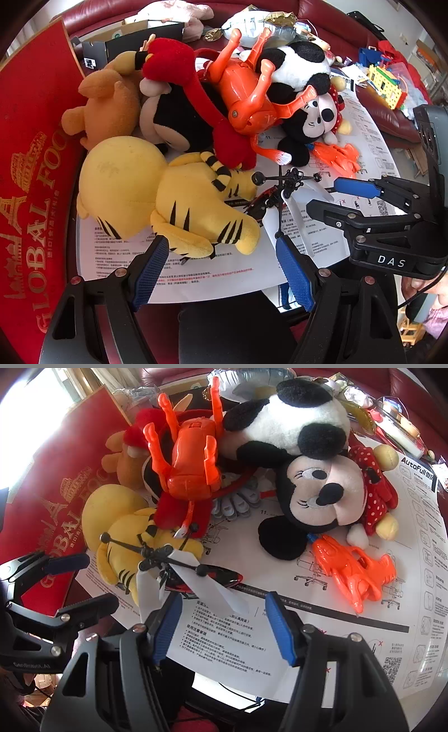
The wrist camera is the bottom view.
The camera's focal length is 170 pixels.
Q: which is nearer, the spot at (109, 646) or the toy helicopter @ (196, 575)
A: spot at (109, 646)
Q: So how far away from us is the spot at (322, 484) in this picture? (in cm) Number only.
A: 13.5
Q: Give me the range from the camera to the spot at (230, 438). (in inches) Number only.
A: 5.9
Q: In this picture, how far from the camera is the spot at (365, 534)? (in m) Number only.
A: 0.160
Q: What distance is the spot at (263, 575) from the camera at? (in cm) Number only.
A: 18.7
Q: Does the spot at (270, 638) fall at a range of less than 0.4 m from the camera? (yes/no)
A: Yes.
